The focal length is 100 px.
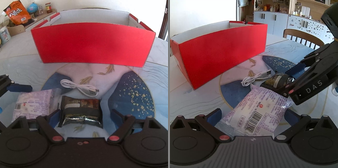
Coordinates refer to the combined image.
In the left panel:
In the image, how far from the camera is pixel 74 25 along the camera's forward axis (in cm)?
16.1

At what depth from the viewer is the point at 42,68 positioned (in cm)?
24.5

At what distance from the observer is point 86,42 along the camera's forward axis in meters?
0.193

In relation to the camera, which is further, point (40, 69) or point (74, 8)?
point (74, 8)

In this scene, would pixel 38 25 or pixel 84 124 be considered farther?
pixel 38 25

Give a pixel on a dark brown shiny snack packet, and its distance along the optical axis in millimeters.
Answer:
[81,111], 125 millimeters

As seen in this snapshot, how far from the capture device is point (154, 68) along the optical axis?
22.4 centimetres

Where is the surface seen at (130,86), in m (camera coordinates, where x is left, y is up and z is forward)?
(-0.099, -0.005, 0.190)

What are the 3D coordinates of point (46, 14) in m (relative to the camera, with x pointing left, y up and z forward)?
(0.423, 0.796, 0.820)

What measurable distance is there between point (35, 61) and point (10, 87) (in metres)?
0.139

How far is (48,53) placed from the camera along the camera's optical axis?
226 millimetres

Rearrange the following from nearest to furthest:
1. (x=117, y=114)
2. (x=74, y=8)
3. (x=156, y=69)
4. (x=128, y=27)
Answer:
(x=117, y=114) < (x=128, y=27) < (x=156, y=69) < (x=74, y=8)

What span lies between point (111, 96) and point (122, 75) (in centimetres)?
6.6

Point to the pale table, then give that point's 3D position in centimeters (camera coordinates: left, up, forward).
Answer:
(165,90), at (-20.5, -1.4, 17.6)

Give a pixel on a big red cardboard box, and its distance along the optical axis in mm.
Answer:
[93, 43], 192 mm

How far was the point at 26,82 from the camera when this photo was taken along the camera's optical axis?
0.220 metres

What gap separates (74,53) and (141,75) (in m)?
0.174

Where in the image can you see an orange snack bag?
(18, 12)

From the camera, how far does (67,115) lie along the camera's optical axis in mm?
122

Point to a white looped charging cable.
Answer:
(78, 87)

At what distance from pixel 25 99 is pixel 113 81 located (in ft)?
0.575

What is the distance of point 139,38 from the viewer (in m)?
0.160
